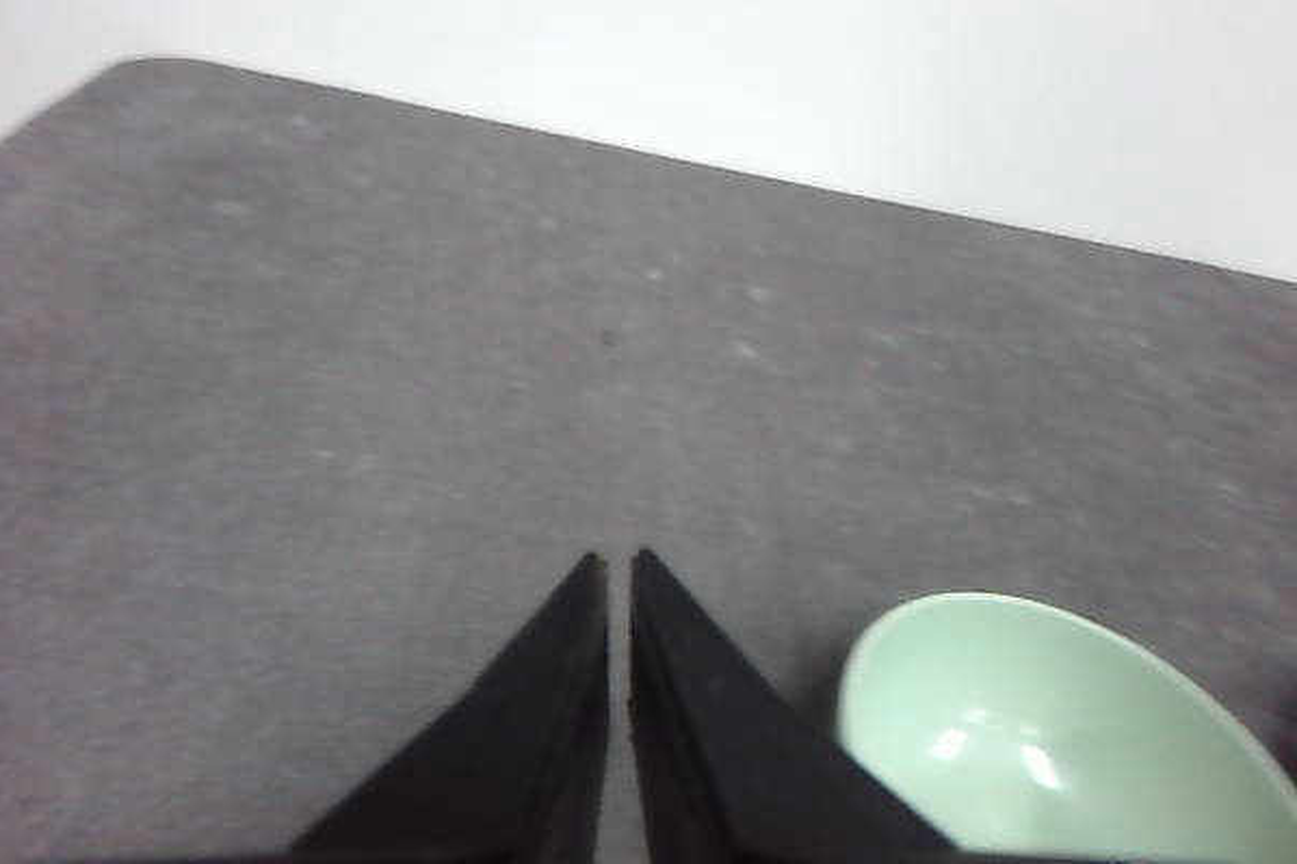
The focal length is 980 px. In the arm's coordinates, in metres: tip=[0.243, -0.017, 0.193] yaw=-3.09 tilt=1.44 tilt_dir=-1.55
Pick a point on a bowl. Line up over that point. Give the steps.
Bowl: at (1059, 732)
Spot straight below the gripper: below the picture
Offset right in the picture ≈ 0.175 m
Offset up in the picture ≈ 0.128 m
Picture right, in the arm's axes = (cos(yaw), sin(yaw)) = (cos(-3.09), sin(-3.09)) = (-0.999, -0.052)
Picture up, in the arm's axes = (-sin(yaw), cos(yaw)) = (0.052, -0.999)
Move = offset right · picture right + offset up · picture up = 0.175 · (-0.999, -0.052) + 0.128 · (0.052, -0.999) = (-0.168, -0.137) m
New position = tip + move = (0.243, -0.017) + (-0.168, -0.137) = (0.075, -0.154) m
Length of the move = √((-0.168)² + (-0.137)²) = 0.217 m
Already lined up (within 0.02 m)? 0.217 ≥ 0.02, so no
